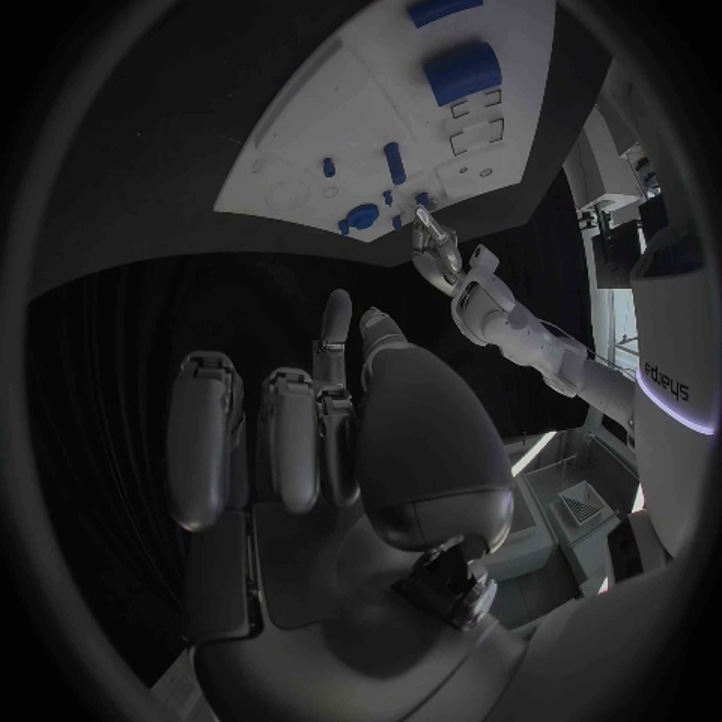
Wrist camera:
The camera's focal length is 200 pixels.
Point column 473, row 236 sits 63.3 centimetres from the camera.
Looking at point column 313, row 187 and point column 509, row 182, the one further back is point column 509, row 182.
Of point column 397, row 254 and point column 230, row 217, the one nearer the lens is point column 230, row 217.
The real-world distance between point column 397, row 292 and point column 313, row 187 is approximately 71.8 centimetres.
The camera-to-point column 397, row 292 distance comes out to 90.5 centimetres.
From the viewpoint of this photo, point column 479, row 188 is 29.7 centimetres away.
